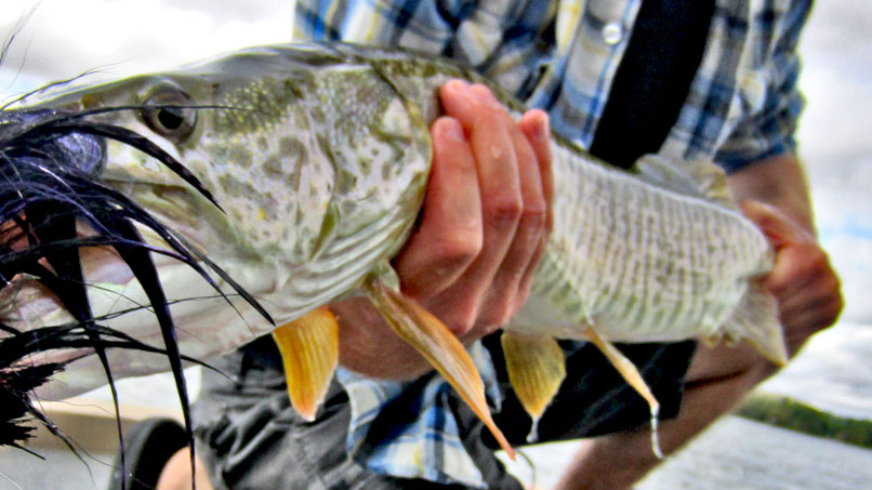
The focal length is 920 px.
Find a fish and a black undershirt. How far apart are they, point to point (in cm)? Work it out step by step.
Fish: at (359, 204), depth ≈ 60.6 cm
Black undershirt: at (628, 143), depth ≈ 103.7 cm
Offset in the image plane ≈ 33.3 cm
Depth offset = 103.7 - 60.6 = 43.1 cm
Distance = sqrt(offset in the image plane^2 + depth offset^2) = sqrt(33.3^2 + 43.1^2) = 54.5 cm
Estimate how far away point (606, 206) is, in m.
0.86
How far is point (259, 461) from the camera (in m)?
0.83
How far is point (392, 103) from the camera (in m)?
0.64
